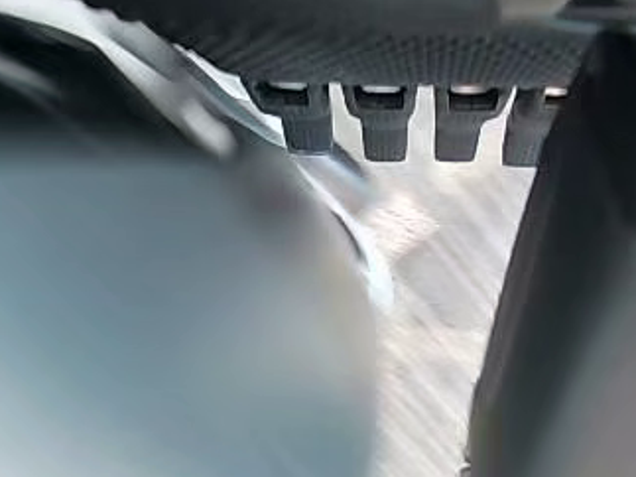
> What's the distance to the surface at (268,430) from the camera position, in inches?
It's 6 in away.
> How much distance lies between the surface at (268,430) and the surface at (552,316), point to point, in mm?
That's roughly 119 mm.
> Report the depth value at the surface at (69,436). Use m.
I'd estimate 0.15 m.
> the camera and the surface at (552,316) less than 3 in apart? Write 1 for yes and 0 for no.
1
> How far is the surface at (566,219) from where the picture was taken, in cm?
4 cm.
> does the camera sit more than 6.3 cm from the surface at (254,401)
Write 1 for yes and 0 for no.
1
